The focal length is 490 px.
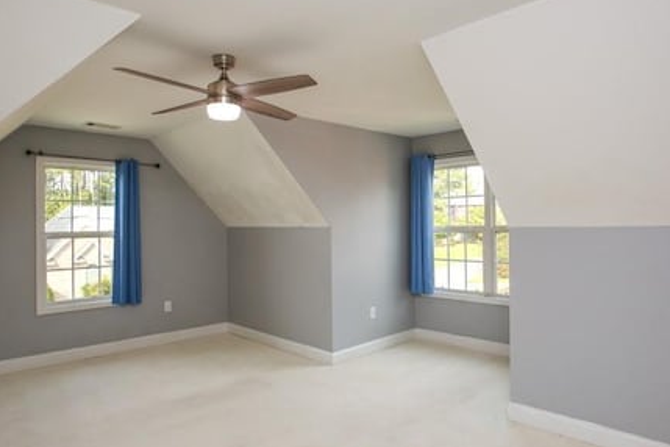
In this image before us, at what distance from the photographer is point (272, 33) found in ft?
8.87

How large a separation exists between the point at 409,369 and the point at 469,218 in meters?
1.78

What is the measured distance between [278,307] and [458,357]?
6.53 feet

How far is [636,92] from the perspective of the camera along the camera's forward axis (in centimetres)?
228

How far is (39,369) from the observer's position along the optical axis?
15.6ft

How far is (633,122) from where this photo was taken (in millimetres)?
2401

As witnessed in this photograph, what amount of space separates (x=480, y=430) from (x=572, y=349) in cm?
80

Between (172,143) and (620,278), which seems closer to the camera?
(620,278)

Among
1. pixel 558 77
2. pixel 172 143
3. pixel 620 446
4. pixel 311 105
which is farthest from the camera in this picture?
pixel 172 143

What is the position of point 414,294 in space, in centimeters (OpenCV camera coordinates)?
(93, 82, 562)

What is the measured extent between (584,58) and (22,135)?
16.2ft

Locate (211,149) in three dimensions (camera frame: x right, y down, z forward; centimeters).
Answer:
(-126, -76, 499)

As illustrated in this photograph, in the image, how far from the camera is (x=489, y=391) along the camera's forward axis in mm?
3899

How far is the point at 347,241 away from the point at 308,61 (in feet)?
7.24

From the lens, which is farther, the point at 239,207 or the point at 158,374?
the point at 239,207

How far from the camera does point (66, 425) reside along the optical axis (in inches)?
135

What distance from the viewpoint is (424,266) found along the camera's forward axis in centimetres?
538

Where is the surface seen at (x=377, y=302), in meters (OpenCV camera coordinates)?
(0.46, 0.85, 5.26)

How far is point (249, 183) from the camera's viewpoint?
512cm

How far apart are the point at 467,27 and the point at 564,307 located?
1877mm

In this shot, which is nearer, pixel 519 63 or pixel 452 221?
pixel 519 63

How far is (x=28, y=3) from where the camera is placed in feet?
7.22

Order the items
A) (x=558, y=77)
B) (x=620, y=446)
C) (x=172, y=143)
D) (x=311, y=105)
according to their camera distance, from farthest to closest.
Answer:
(x=172, y=143)
(x=311, y=105)
(x=620, y=446)
(x=558, y=77)
